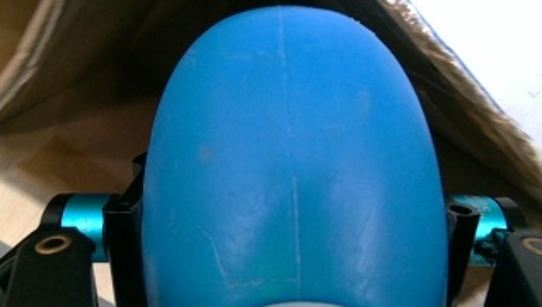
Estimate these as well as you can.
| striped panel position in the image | not in the image |
| blue bottle (x, y) | 294,185 |
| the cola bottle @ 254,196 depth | not in frame |
